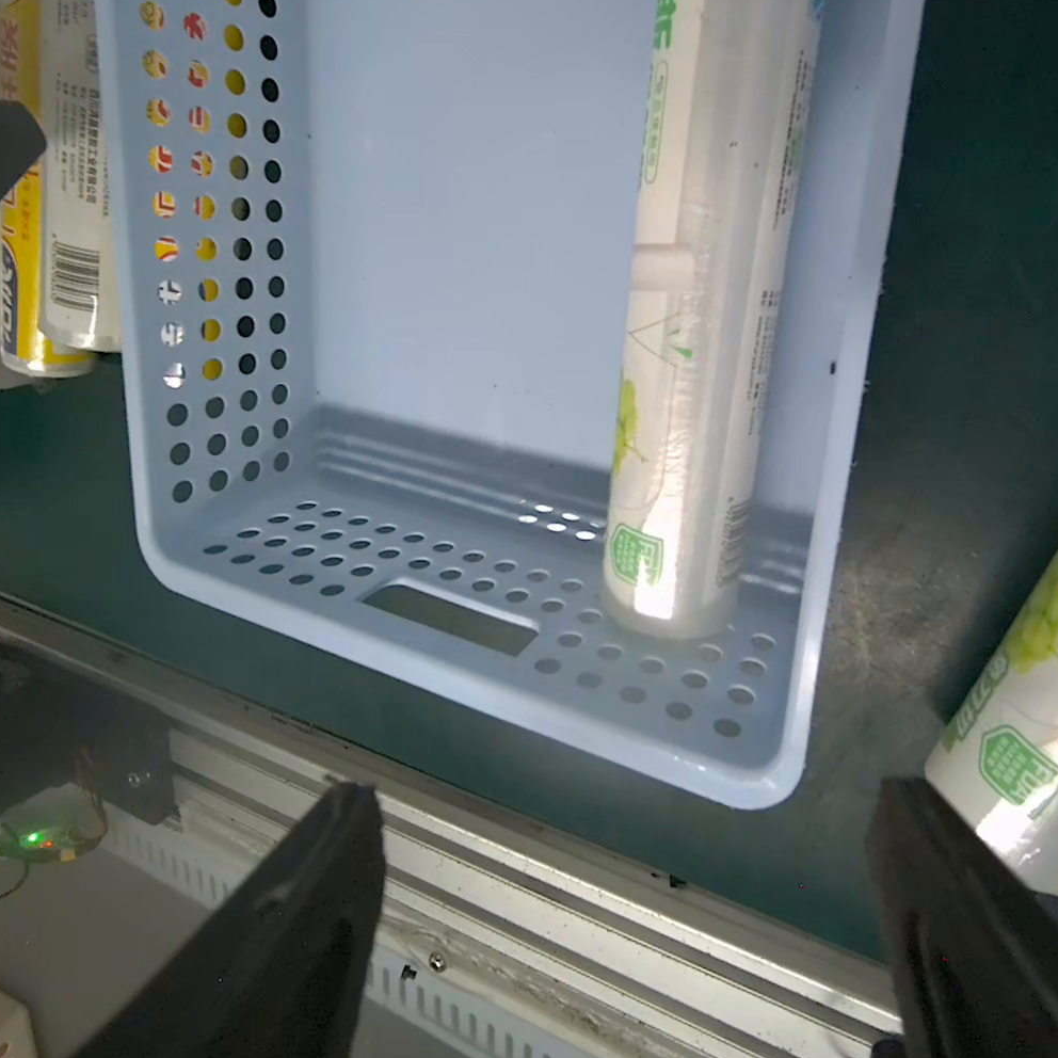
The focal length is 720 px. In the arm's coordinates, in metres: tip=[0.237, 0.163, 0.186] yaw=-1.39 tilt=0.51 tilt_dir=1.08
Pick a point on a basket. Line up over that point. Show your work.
Basket: pixel (372, 45)
Where the gripper would land: (817, 507)
Offset right in the image: about -0.174 m
Offset up in the image: about 0.160 m
Image right, in the arm's axes = (cos(yaw), sin(yaw)) = (cos(-1.39), sin(-1.39)) = (0.180, -0.984)
Image up, in the arm's axes = (-sin(yaw), cos(yaw)) = (0.984, 0.180)
Move = offset right * image right + offset up * image up = -0.174 * (0.180, -0.984) + 0.160 * (0.984, 0.180) = (0.126, 0.200) m
New position = tip + move = (0.237, 0.163) + (0.126, 0.200) = (0.363, 0.363) m
Length of the move = sqrt(0.126^2 + 0.200^2) = 0.236 m
Lined up before the move (within 0.02 m)? 0.236 >= 0.02, so no
